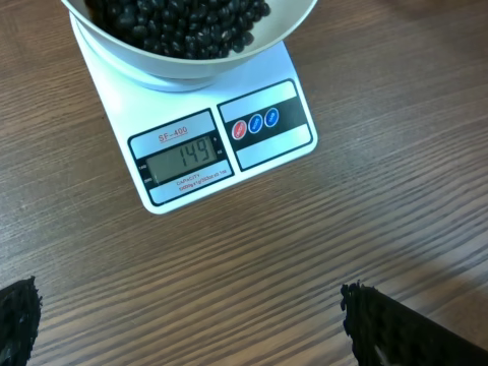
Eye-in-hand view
If I'm the end effector, what's the offset to the bowl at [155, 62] from my fingertips? I need it in inches. Number only. Use signs: + is right and up and forward.
Answer:
[-0.9, +2.1, +4.4]
How far do I shift left or right to line up with the scale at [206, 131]? I need it in inches. Number only. Count right as positive.
Answer:
+0.2
The gripper tips — how far from the display at [191, 156]? I need it in inches. Number only.
Answer:
6.5
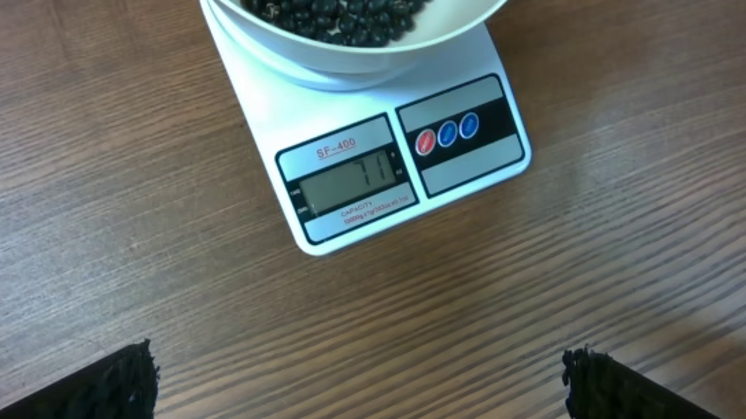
How far do I shift left or right to line up with the white scale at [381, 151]? I need it in inches. Number only. Count right as positive.
Answer:
+0.2
The gripper tips — how far from the display at [361, 177]? I need it in inches. Number only.
Answer:
6.5
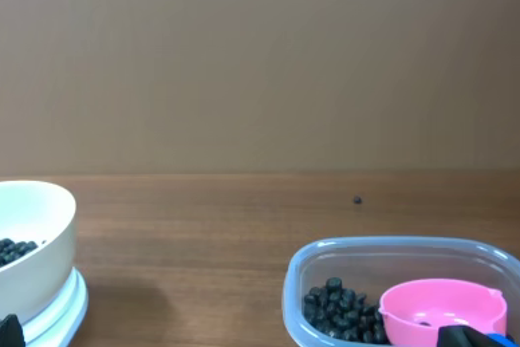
How far do I shift left or right to line up with the bowl at [18, 211]? I need it in inches. Number only. Count right as positive.
Answer:
-8.0
The gripper tips — how far from the pink scoop? I need it in inches. Number only.
Answer:
9.9
